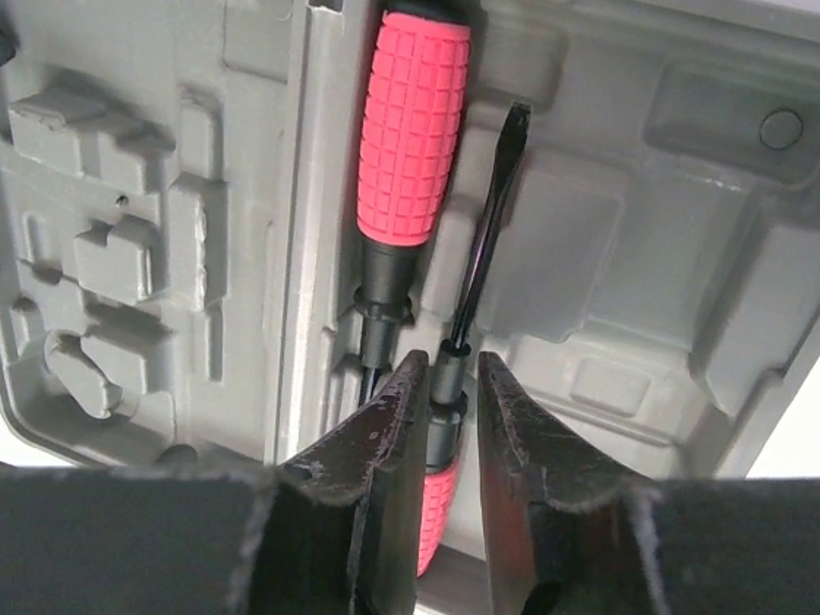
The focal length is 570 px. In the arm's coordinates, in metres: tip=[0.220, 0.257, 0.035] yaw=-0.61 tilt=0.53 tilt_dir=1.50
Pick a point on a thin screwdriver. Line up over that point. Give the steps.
Thin screwdriver: pixel (491, 214)
Where the gripper would land: (459, 345)
Error right in the picture: about 0.007 m
Error up in the picture: about 0.037 m
Picture right, in the arm's axes = (cos(yaw), sin(yaw)) = (cos(-0.61), sin(-0.61)) = (0.820, -0.573)
Picture up, in the arm's axes = (-sin(yaw), cos(yaw)) = (0.573, 0.820)
Move = error right * picture right + error up * picture up = 0.007 * (0.820, -0.573) + 0.037 * (0.573, 0.820) = (0.027, 0.026) m
New position = tip + move = (0.220, 0.257) + (0.027, 0.026) = (0.247, 0.283) m
Length of the move = sqrt(0.027^2 + 0.026^2) = 0.037 m
Lined up before the move (within 0.02 m)? 0.037 >= 0.02, so no
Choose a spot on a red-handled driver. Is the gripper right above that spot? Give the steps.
Red-handled driver: pixel (412, 136)
Where the gripper would land: (459, 345)
Error right in the picture: about -0.011 m
Error up in the picture: about 0.056 m
Picture right, in the arm's axes = (cos(yaw), sin(yaw)) = (cos(-0.61), sin(-0.61)) = (0.820, -0.573)
Picture up, in the arm's axes = (-sin(yaw), cos(yaw)) = (0.573, 0.820)
Move = error right * picture right + error up * picture up = -0.011 * (0.820, -0.573) + 0.056 * (0.573, 0.820) = (0.023, 0.052) m
New position = tip + move = (0.220, 0.257) + (0.023, 0.052) = (0.243, 0.309) m
Length of the move = sqrt(0.023^2 + 0.052^2) = 0.057 m
Lined up (within 0.02 m)? 0.057 >= 0.02, so no
